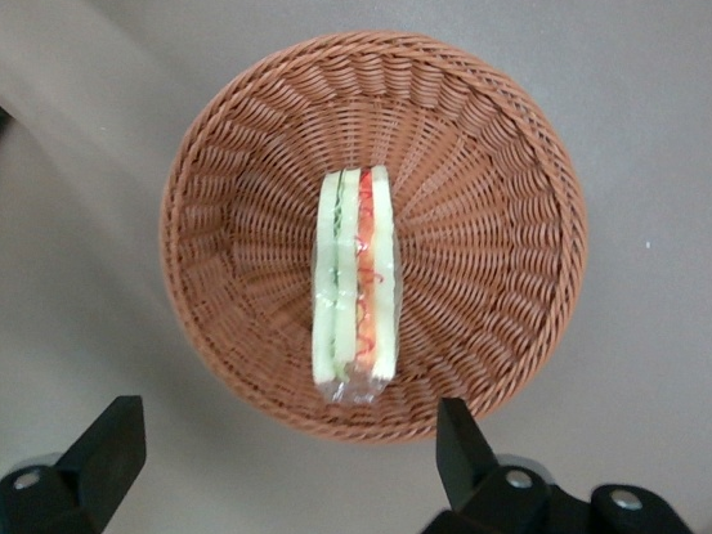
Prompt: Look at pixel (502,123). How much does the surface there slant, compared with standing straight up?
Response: roughly 25 degrees

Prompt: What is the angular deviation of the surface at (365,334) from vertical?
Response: roughly 51 degrees

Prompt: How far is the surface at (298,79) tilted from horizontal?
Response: roughly 60 degrees

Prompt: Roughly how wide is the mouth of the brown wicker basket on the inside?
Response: roughly 27.4 cm

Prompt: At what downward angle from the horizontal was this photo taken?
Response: roughly 73 degrees

